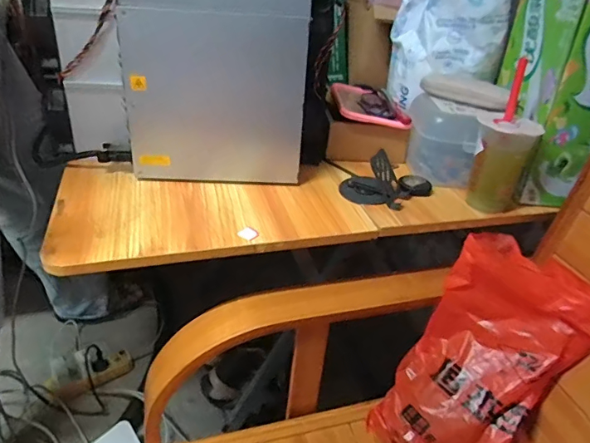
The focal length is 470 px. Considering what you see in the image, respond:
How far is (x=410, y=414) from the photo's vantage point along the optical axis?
70.4cm

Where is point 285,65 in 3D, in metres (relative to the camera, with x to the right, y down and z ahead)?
(-0.014, -0.217, 0.634)

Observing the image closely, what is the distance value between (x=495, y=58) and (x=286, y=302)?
0.57m

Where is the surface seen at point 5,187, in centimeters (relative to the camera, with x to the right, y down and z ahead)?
(-56.8, -6.8, 91.2)

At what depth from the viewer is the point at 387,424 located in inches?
28.47

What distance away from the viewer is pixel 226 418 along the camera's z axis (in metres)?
1.06

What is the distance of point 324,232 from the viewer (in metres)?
0.63

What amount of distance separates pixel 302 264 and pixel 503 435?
422 mm

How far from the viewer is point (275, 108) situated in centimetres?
67.1

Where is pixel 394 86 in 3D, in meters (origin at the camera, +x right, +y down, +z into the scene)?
(0.193, -0.262, 0.890)

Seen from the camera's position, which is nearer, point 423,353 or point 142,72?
point 142,72

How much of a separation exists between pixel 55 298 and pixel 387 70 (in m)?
0.99

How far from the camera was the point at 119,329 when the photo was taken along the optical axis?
1.30 m

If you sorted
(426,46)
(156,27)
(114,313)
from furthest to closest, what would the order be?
(114,313)
(426,46)
(156,27)

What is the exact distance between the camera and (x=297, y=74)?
2.100ft

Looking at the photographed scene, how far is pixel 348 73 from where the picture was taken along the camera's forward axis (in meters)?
1.06

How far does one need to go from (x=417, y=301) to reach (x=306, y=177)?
0.834 ft

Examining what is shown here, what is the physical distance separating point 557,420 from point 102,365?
0.96m

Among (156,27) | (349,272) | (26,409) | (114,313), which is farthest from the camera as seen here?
(349,272)

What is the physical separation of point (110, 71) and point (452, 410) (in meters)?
0.68

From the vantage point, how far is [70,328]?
125.6cm

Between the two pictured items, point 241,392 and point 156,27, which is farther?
point 241,392

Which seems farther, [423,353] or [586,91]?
[423,353]
